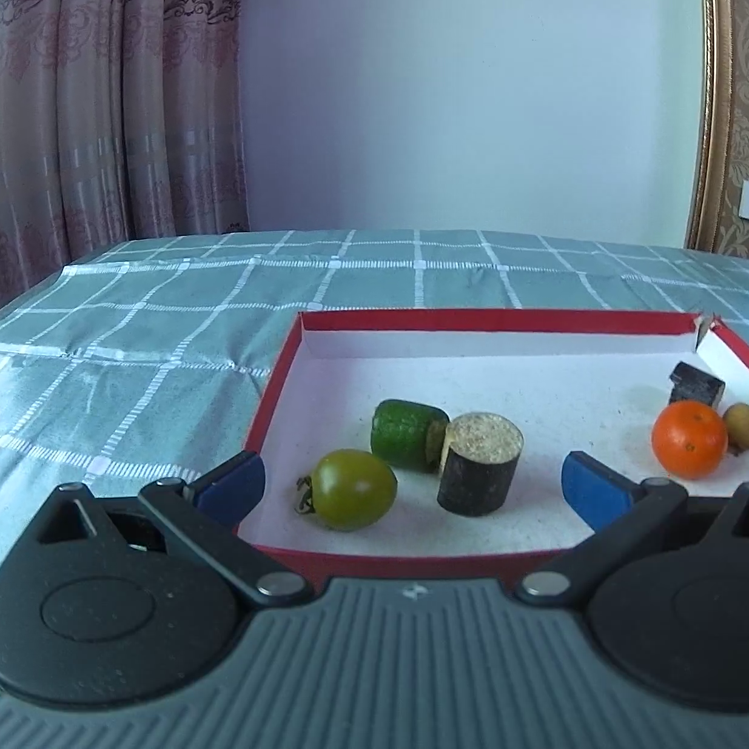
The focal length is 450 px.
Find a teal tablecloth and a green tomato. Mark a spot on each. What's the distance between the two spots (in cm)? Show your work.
Teal tablecloth: pixel (124, 337), depth ≈ 32.5 cm
Green tomato: pixel (353, 490), depth ≈ 16.9 cm
Difference in the image plane ≈ 22.9 cm
Depth difference = 32.5 - 16.9 = 15.6 cm
Distance = √(difference in the image plane² + depth difference²) = √(22.9² + 15.6²) = 27.7 cm
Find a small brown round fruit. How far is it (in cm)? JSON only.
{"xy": [743, 425], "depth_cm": 21.3}
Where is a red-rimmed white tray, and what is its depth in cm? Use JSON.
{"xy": [403, 319], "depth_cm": 30.3}
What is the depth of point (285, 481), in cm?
20.4
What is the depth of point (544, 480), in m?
0.210
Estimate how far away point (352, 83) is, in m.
1.031
